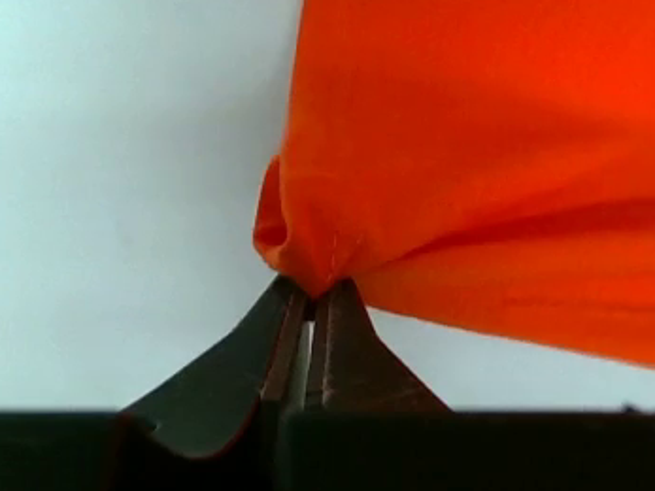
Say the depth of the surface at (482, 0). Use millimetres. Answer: Somewhere near 188 millimetres.
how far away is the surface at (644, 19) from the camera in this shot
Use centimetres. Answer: The surface at (644, 19) sits about 18.6 centimetres away.
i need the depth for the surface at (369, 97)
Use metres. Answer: That's 0.201 metres.
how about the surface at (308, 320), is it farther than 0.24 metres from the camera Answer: No
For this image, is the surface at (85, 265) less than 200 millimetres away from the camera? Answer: No
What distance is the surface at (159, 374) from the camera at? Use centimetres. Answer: I'd estimate 30.7 centimetres.
